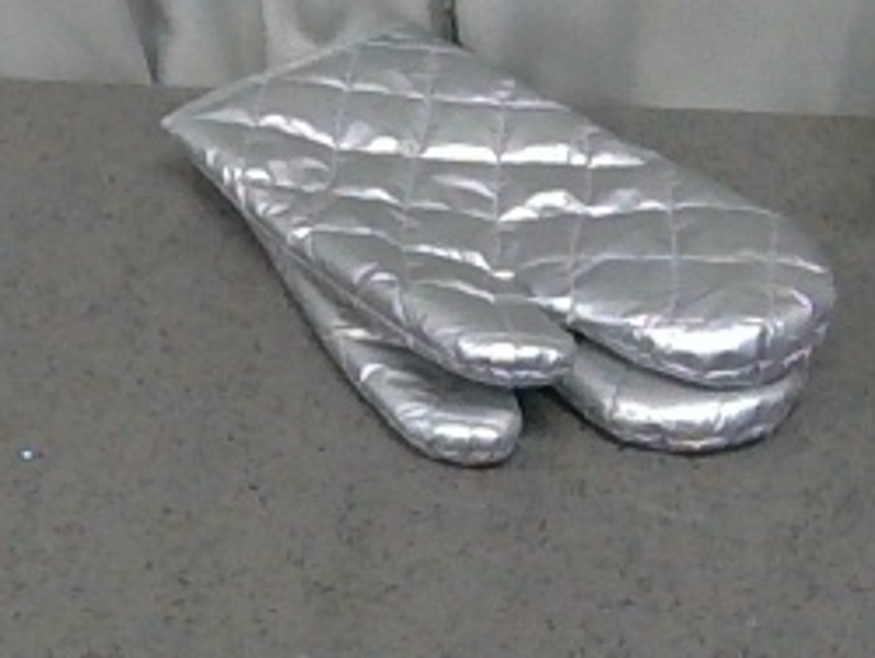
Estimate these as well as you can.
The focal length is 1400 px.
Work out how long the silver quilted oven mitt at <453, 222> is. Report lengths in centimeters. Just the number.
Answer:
27.9
